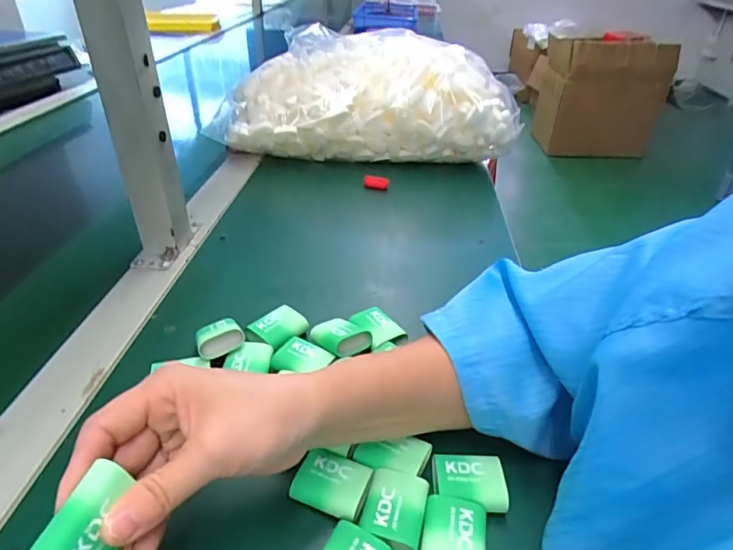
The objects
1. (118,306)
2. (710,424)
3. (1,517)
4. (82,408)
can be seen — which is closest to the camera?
(710,424)

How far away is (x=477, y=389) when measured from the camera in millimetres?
296

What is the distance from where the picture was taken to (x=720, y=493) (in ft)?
0.683

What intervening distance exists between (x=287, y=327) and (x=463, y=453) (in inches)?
6.75

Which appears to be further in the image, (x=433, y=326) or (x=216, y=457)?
(x=433, y=326)

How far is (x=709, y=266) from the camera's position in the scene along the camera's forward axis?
213 mm

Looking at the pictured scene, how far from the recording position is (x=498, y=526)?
0.933 feet

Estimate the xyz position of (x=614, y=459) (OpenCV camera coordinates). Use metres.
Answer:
(0.116, 0.086, 0.225)

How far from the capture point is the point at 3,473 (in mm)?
298

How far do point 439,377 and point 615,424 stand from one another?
0.100 meters

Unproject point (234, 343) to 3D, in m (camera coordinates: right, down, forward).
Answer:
(-0.101, 0.053, 0.370)

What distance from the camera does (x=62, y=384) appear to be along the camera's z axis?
0.352 metres

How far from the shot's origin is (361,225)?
58.6cm

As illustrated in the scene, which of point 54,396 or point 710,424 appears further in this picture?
point 54,396

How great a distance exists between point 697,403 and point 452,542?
0.143 metres

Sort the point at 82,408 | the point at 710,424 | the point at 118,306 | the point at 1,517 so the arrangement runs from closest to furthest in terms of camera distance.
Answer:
1. the point at 710,424
2. the point at 1,517
3. the point at 82,408
4. the point at 118,306

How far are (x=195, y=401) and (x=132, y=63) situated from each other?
30.4 centimetres

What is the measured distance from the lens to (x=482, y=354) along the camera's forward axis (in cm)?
29.9

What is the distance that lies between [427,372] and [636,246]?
14.5cm

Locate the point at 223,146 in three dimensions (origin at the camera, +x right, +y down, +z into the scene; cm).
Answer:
(-20.9, -18.7, 70.5)

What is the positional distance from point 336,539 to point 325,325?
0.170m

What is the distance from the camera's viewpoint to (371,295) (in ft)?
1.514
